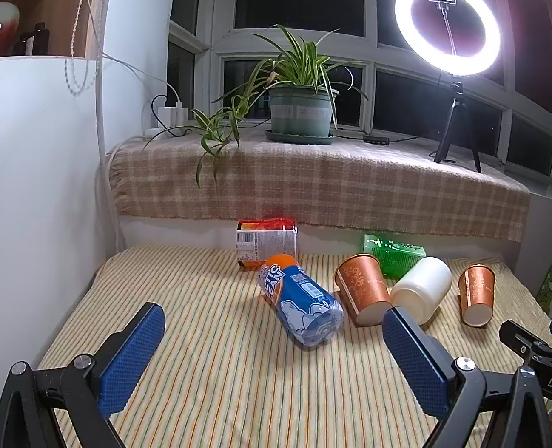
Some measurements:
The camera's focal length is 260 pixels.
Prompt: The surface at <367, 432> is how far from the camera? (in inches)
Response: Roughly 7.3 inches from the viewpoint.

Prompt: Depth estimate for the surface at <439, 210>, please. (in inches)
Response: I'd say 17.3 inches.

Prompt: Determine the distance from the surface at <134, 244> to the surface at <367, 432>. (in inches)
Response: That's roughly 20.9 inches.

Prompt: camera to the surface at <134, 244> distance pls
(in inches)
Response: Roughly 19.7 inches from the viewpoint.

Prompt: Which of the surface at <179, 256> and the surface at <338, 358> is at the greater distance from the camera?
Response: The surface at <179, 256> is the more distant one.

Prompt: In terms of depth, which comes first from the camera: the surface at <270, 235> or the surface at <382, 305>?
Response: Looks like the surface at <382, 305>.

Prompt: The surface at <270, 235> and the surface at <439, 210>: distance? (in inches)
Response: That's roughly 13.1 inches.

